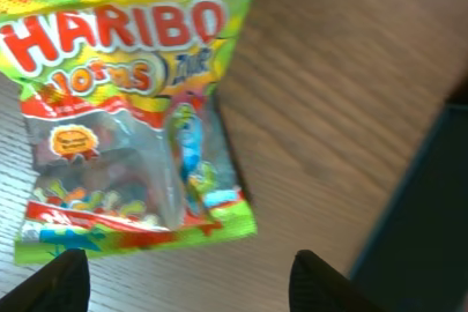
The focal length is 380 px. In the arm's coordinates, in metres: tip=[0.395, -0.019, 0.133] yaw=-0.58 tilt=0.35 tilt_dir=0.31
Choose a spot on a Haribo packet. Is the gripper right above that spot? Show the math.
Haribo packet: pixel (103, 24)
Going straight down, the gripper lands at: (137, 161)
Offset right in the image ≈ -0.017 m
Offset up in the image ≈ 0.068 m
Image right, in the arm's axes = (cos(yaw), sin(yaw)) = (cos(-0.58), sin(-0.58)) = (0.836, -0.548)
Image up, in the arm's axes = (-sin(yaw), cos(yaw)) = (0.548, 0.836)
Move = offset right × image right + offset up × image up = -0.017 × (0.836, -0.548) + 0.068 × (0.548, 0.836) = (0.023, 0.066) m
Target = tip + move = (0.395, -0.019) + (0.023, 0.066) = (0.418, 0.047) m
Distance to move = √(0.023² + 0.066²) = 0.070 m
Lined up (within 0.02 m)? 0.070 ≥ 0.02, so no
